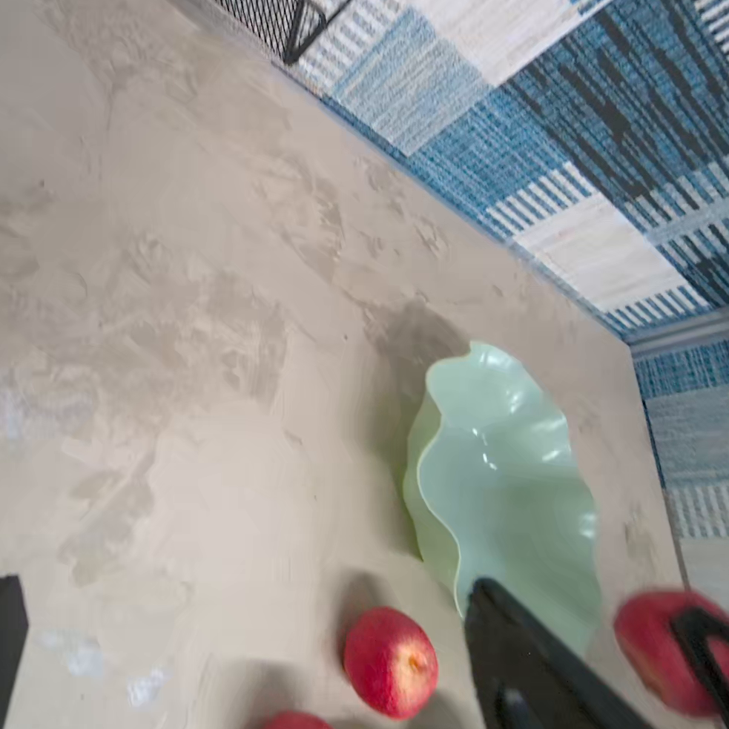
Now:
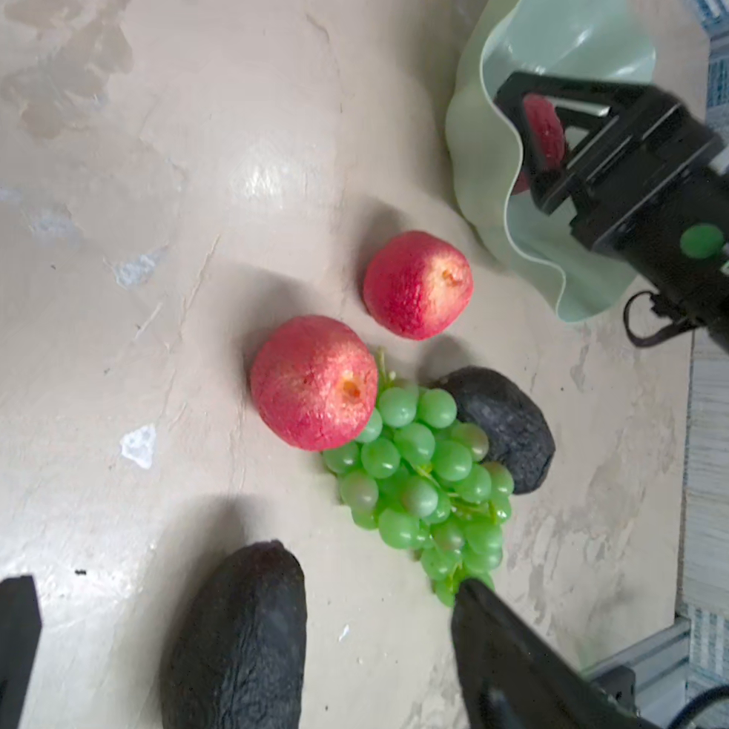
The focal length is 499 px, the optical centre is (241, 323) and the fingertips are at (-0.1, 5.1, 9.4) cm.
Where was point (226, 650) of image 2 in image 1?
out of view
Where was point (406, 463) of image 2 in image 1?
out of view
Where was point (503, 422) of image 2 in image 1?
out of view
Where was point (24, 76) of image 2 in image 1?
[77, 538]
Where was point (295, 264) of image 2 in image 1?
[283, 647]
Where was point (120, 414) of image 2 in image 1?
out of view
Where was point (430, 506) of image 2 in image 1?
out of view
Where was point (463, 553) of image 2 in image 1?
out of view
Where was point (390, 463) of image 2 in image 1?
out of view
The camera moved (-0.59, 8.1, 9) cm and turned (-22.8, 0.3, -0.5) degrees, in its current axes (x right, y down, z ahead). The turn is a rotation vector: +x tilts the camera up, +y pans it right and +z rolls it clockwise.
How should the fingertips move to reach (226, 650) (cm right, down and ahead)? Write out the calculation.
Same point in image 1: out of view, so can't triangulate
Depth ≈ 19.2 cm
Right of the camera ≈ -0.6 cm
Down from the camera ≈ 11.8 cm
Offset = (right, down, depth) - fingertips = (-0.6, 11.8, 19.2) - (-0.1, 5.1, 9.4) = (-0.5, 6.7, 9.8) cm
If I closed now, would that point be between the fingertips? no
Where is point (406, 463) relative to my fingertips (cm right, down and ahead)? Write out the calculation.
Same point in image 1: out of view, so can't triangulate
Depth ≈ 26.1 cm
Right of the camera ≈ 8.7 cm
Down from the camera ≈ 6.9 cm
Offset = (right, down, depth) - fingertips = (8.7, 6.9, 26.1) - (-0.1, 5.1, 9.4) = (8.8, 1.8, 16.7) cm
If I closed now, would that point be between the fingertips? no
